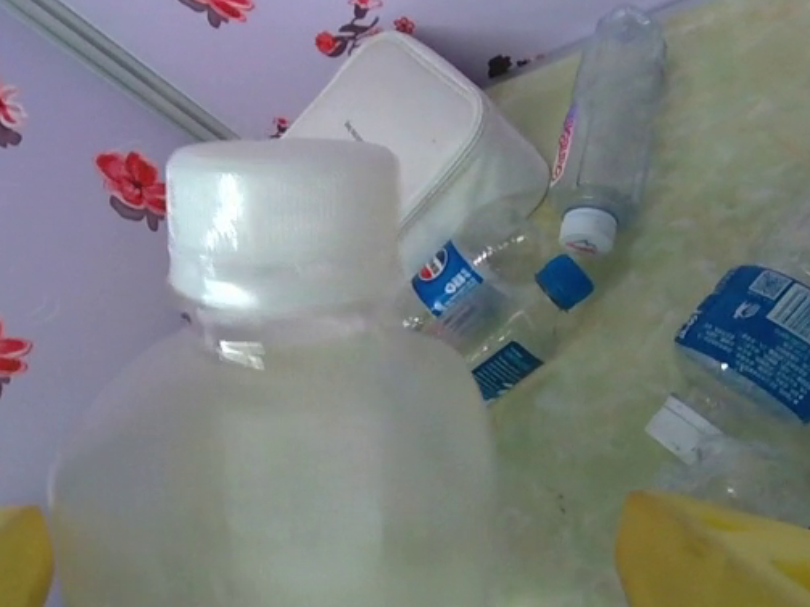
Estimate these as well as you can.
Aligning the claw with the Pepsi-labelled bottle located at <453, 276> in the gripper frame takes 8.8cm right and 10.0cm down.
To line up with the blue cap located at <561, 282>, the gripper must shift right.
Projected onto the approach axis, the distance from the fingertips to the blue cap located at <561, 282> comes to 27.3cm.
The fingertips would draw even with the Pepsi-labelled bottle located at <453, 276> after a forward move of 31.8cm.
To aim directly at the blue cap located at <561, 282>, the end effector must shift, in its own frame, down.
